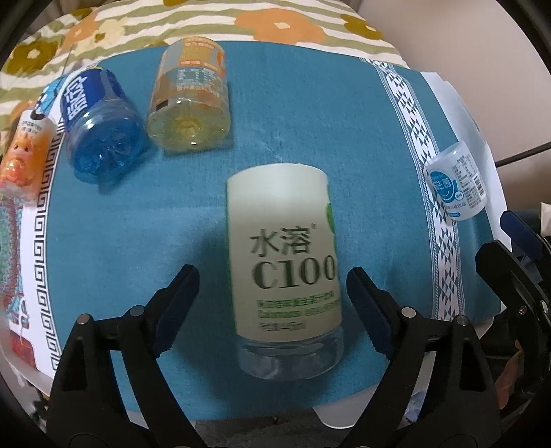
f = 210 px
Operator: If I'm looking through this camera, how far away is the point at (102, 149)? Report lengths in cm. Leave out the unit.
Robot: 10.6
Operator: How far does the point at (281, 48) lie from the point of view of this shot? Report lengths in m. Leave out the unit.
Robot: 0.206
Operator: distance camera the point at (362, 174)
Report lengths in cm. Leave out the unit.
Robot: 18.2
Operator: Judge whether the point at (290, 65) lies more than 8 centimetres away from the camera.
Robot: Yes.
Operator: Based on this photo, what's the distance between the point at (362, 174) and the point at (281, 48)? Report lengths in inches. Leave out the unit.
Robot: 7.2
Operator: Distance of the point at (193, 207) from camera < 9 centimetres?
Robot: No.
